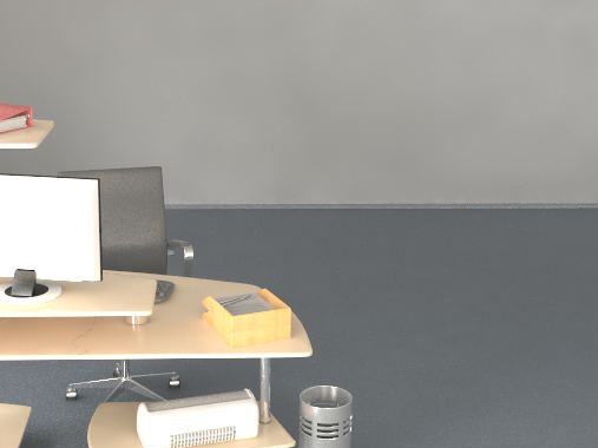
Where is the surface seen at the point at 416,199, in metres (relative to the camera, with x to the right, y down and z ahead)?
(0.93, -0.19, 8.32)

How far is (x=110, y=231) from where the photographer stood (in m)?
4.86

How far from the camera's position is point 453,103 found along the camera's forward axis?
26.7 ft

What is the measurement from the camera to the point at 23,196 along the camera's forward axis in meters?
3.63

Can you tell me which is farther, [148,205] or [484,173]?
[484,173]

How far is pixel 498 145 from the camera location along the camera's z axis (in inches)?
325

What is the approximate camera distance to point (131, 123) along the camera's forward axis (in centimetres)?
798

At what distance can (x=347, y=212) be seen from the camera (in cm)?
815

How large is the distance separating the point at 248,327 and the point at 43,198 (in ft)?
2.78

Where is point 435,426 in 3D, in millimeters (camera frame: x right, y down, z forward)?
(610, 903, 4743)

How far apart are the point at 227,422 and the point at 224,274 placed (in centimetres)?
281

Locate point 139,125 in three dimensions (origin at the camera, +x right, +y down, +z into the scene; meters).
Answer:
(-1.23, -0.76, 7.99)

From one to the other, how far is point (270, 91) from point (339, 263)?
172cm

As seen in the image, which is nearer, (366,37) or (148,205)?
(148,205)

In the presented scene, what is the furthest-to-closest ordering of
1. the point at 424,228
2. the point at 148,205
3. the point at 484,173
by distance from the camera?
the point at 484,173 → the point at 424,228 → the point at 148,205

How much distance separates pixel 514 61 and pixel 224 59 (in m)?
2.23

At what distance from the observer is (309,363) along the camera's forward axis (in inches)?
211

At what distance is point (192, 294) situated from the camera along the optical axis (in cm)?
420

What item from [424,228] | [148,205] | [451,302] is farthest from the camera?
[424,228]

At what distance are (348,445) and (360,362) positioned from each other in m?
1.25

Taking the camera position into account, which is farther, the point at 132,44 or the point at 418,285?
the point at 132,44

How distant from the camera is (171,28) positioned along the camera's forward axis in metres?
7.80

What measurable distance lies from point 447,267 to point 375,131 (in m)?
1.63
